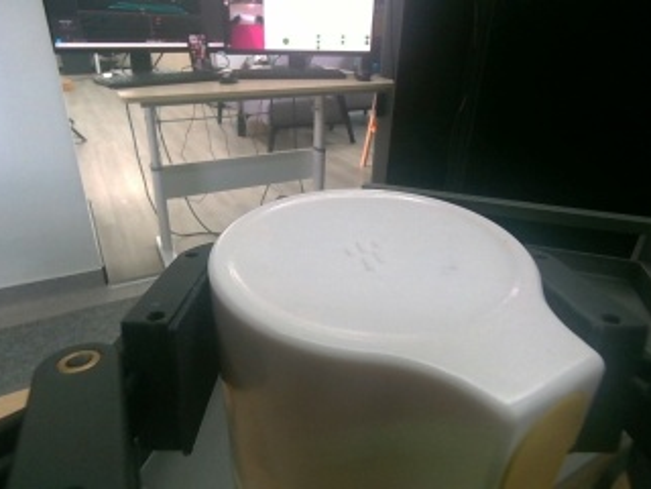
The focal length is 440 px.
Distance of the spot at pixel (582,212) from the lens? 0.367 m
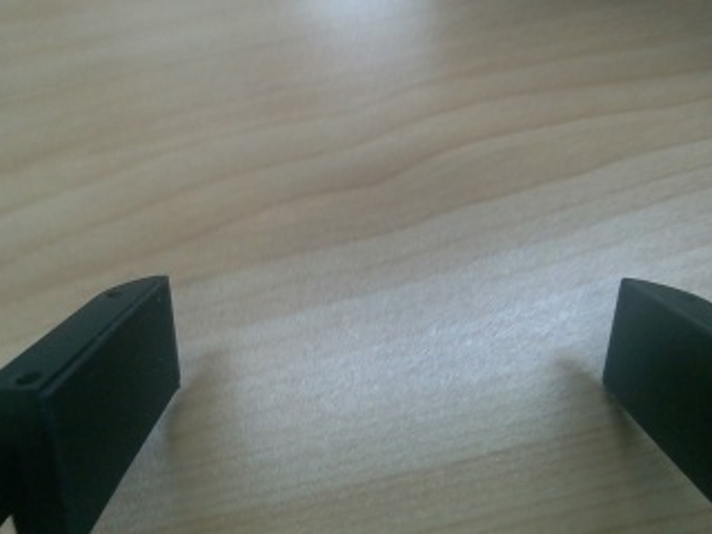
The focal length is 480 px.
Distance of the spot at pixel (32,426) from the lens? 0.060 m
